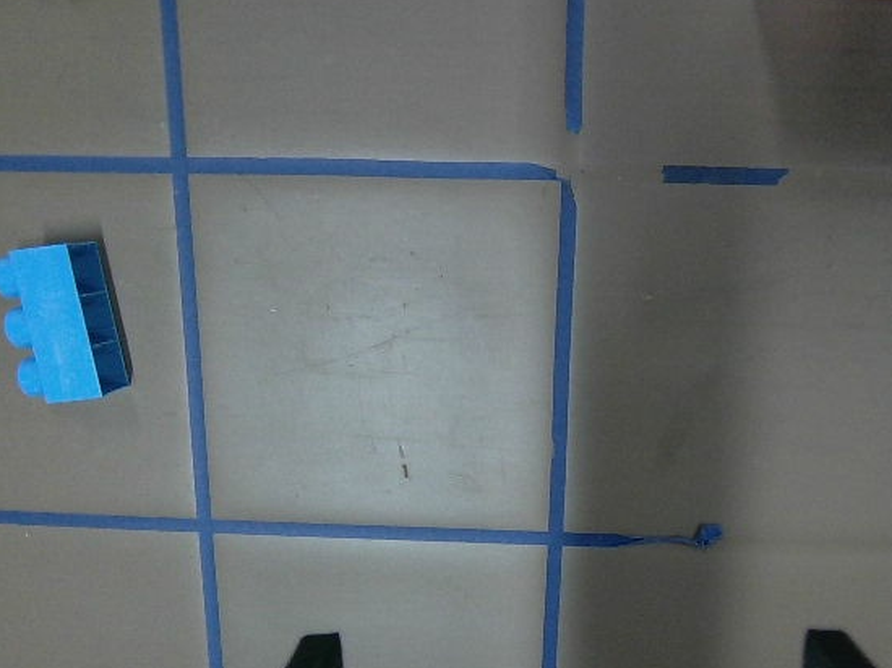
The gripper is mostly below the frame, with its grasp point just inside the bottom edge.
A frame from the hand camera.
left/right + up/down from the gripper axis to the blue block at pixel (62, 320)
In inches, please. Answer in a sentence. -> In the tool frame, pointing the fingers straight at the blue block at pixel (62, 320) calls for a shift of 11.6 in to the left and 2.1 in up.
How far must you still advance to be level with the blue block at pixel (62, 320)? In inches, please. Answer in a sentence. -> Counting only the direction the gripper points, the blue block at pixel (62, 320) is ahead of the jaw tips by 12.1 in.
